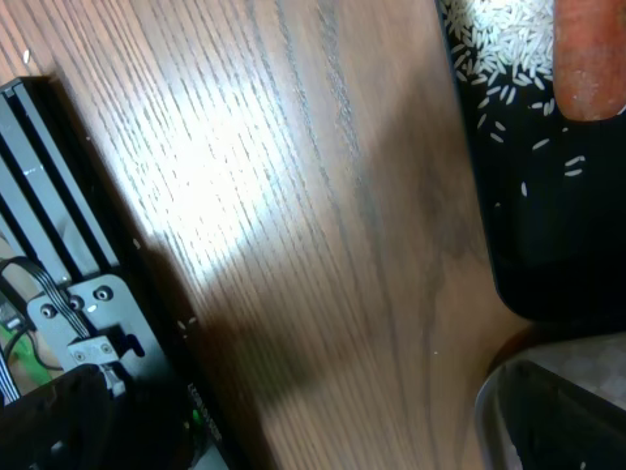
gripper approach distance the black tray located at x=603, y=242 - 4 inches
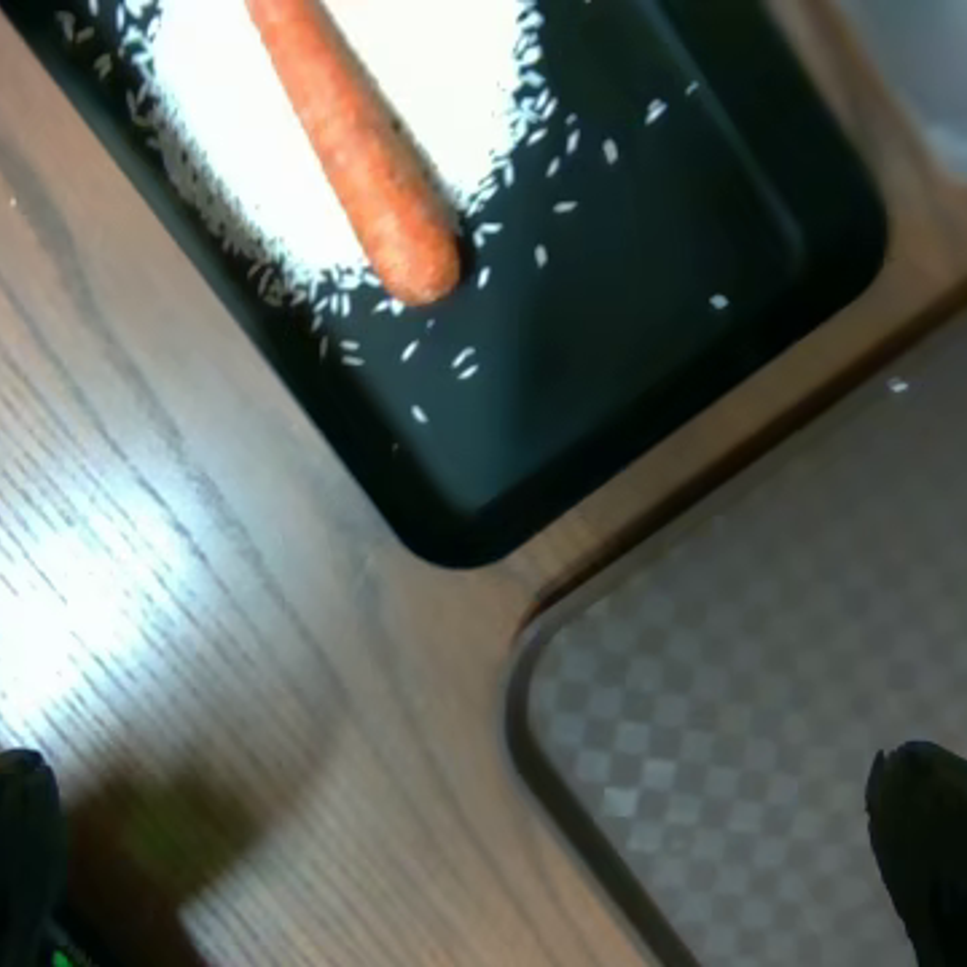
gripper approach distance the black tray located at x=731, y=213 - 10 inches
